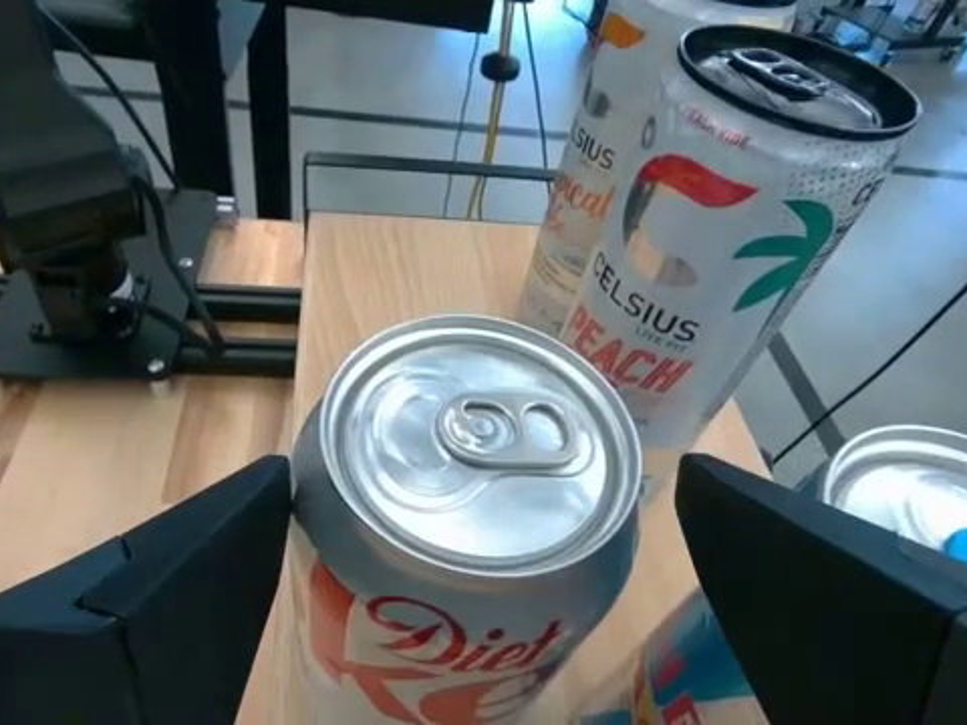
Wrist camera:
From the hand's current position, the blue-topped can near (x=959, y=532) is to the right.
